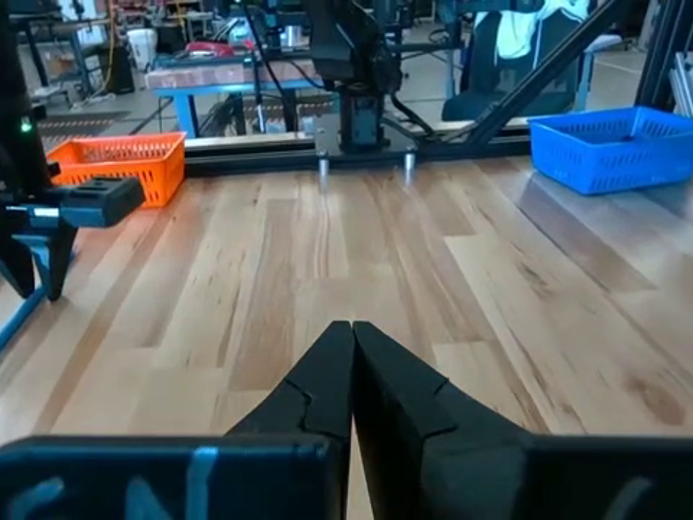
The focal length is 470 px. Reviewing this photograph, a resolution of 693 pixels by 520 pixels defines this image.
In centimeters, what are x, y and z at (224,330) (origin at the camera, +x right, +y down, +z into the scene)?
(-8.6, 4.9, 32.1)

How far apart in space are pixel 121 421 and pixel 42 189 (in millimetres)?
160

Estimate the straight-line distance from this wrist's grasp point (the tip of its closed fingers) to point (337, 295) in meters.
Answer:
0.246

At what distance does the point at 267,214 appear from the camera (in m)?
0.486

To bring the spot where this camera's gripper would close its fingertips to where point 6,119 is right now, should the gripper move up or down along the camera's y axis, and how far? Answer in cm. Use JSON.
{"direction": "up", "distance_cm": 10.6}

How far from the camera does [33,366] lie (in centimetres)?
29.1

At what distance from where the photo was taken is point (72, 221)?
0.283m

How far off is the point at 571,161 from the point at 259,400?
0.406 metres

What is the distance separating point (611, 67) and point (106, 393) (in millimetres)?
5727

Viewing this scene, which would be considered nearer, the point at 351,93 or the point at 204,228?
the point at 204,228

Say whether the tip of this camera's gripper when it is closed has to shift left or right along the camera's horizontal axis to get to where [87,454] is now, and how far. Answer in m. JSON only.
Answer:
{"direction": "left", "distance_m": 0.022}

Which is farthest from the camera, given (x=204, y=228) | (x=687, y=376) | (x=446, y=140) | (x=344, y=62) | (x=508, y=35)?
(x=508, y=35)

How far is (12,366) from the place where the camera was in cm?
29.1

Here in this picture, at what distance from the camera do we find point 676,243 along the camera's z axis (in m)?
0.408

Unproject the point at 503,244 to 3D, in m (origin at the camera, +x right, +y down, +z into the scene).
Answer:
(0.135, -0.013, 0.415)

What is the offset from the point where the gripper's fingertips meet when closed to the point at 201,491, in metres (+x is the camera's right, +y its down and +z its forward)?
(-0.014, -0.002, -0.075)

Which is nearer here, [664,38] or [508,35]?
[664,38]

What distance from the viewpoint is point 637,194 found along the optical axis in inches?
19.57

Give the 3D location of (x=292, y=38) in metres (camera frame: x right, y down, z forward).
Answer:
(-0.185, -0.750, 1.573)

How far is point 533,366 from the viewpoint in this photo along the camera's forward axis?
286 millimetres

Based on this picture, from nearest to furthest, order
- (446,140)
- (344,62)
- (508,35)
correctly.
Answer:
(344,62)
(446,140)
(508,35)

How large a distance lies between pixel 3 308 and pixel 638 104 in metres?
0.716

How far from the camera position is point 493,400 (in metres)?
0.264

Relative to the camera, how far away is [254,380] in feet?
0.915

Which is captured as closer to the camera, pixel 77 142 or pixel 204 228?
pixel 204 228

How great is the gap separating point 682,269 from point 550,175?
19.4cm

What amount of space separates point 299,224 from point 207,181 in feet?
0.607
